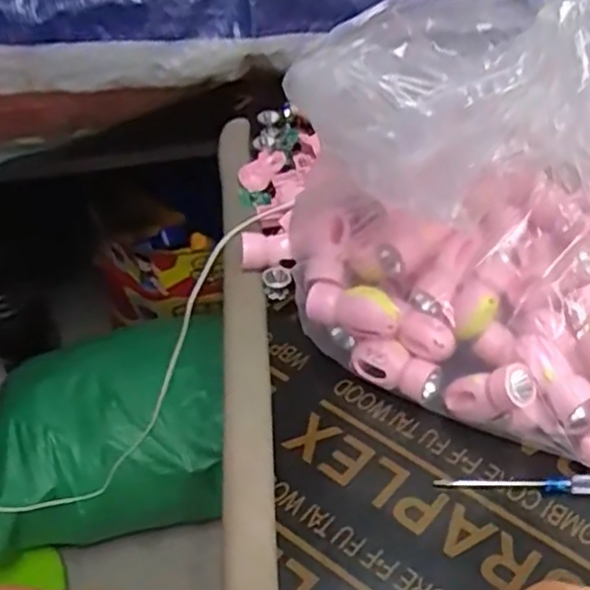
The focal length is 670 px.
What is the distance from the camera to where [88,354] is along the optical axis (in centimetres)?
112.0

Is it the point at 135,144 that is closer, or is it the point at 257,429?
the point at 257,429

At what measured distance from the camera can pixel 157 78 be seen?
2.604ft

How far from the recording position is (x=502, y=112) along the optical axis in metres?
0.377

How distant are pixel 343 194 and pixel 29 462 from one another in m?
0.743

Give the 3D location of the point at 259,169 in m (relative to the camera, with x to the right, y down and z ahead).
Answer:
(-0.030, -0.111, 0.688)

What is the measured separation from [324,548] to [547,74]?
11.84 inches

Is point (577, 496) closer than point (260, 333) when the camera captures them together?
Yes

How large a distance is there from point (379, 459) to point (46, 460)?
737 mm

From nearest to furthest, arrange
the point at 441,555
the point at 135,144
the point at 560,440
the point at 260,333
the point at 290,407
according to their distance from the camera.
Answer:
the point at 441,555 → the point at 560,440 → the point at 290,407 → the point at 260,333 → the point at 135,144

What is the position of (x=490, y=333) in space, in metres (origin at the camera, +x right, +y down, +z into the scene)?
(0.142, 0.029, 0.479)

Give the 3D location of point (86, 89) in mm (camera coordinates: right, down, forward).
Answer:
(-213, -203, 799)

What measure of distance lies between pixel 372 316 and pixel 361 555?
0.170m

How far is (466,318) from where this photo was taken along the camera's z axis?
1.613ft

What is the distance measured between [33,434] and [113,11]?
0.588 m

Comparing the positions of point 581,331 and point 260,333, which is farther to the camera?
point 260,333

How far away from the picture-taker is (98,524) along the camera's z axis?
3.536 ft

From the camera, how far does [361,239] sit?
50.9 cm

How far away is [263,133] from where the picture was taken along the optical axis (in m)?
0.729

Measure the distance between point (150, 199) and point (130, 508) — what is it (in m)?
0.542

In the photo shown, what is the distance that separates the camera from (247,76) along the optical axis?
0.805 metres

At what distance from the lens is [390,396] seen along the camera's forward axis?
1.624ft

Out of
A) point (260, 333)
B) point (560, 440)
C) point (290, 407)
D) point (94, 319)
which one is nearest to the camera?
point (560, 440)
